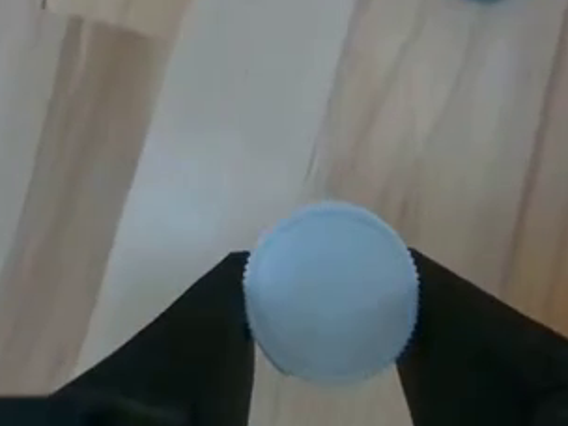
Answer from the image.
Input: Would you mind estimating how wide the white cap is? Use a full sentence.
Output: To grasp the white cap, the gripper must open about 1.0 in.
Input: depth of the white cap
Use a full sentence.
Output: Looking through the camera, the white cap is about 3.5 in away.
